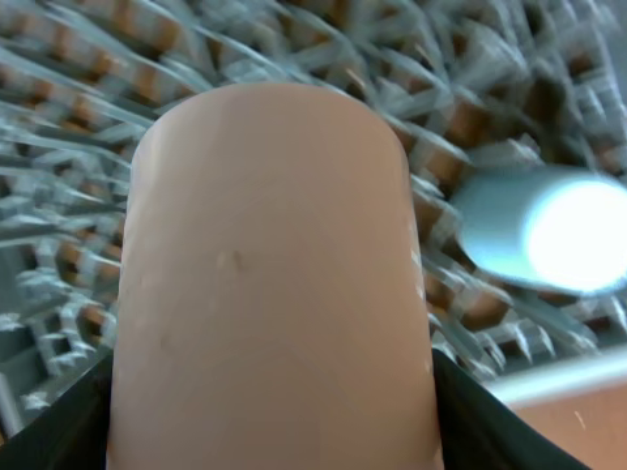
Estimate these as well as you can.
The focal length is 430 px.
What's the depth of the point at <602, 156> in this frame, in cm? Close to 29.5 cm.
How far from the camera would you say the point at <481, 388> is, in cm? Somewhere near 8.6 cm.
The point at <593, 303> is how far from the camera, in cm? Close to 30.7 cm.
how far away is the point at <593, 303> from the point at <481, 388>
(in cm) I'd say 27.4 cm.
The point at <610, 261> vs the point at <506, 329>: is the first one farther from the camera? no
Does the camera see the point at <195, 221> from a shorter distance than the point at <244, 28>? yes
need distance the point at <602, 156> to the point at <195, 221>
(in cm) Estimated: 31.0 cm.
How much is the distance from the point at <506, 329> to the point at <610, 261>, in cm? Roughly 12.1 cm in a straight line.
